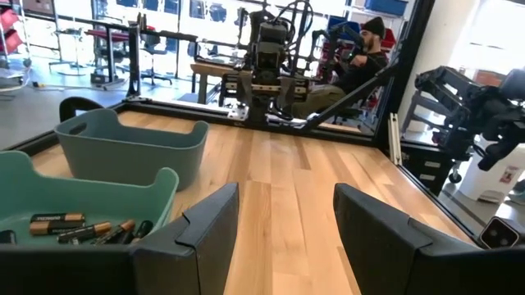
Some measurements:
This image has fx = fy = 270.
Question: How far left or right of the fingertips is the Duracell battery near <93, 230>, in millimetres? Say it as you would aloud.
Answer: left: one hundred ninety-nine millimetres

Question: How far left or right of the fingertips is the teal bin near <116, 152>, in millimetres? Say it as you would aloud.
Answer: left: two hundred fifteen millimetres

Question: Report the depth value at the Duracell battery near <93, 230>. Give it in millimetres. Say it as you would aloud.
Answer: two hundred ninety-one millimetres

